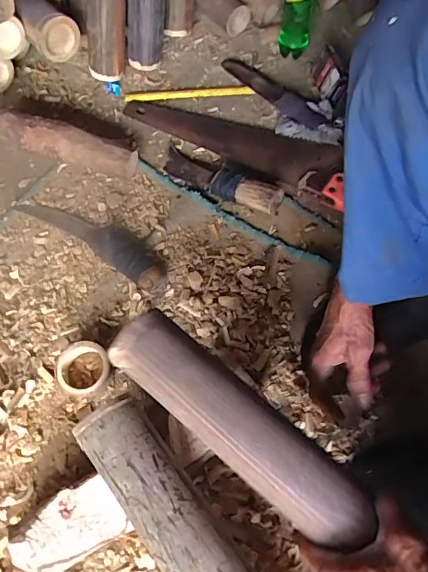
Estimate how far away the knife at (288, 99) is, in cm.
82.2
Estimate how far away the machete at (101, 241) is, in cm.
71.4
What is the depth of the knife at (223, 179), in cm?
74.4
